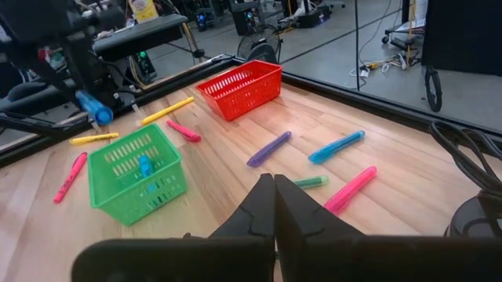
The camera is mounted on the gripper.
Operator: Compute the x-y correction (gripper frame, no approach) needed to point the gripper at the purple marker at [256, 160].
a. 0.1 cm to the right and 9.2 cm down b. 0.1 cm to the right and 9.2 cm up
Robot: a.
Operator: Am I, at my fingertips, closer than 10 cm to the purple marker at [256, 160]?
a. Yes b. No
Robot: b.
